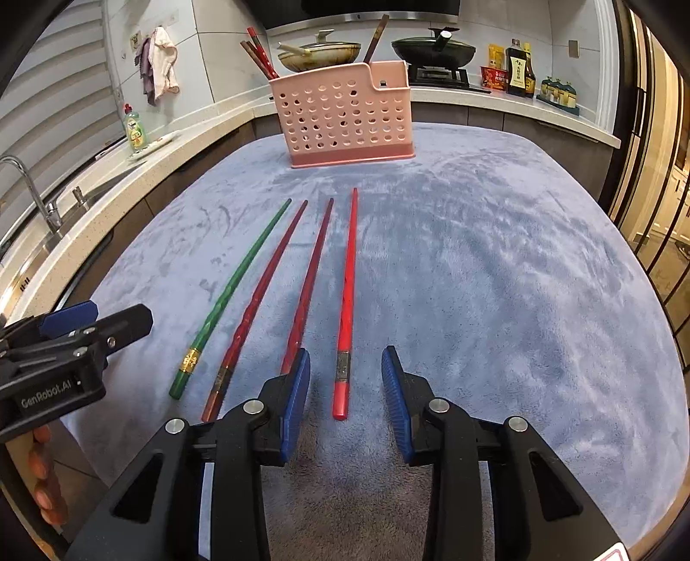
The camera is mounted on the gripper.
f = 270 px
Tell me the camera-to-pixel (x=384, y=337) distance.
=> Approx. 16.0 centimetres
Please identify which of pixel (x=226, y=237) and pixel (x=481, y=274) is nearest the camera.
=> Pixel (x=481, y=274)
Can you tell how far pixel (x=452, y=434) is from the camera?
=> Approx. 6.6 centimetres
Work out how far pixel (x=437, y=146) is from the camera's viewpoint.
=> Approx. 36.7 centimetres
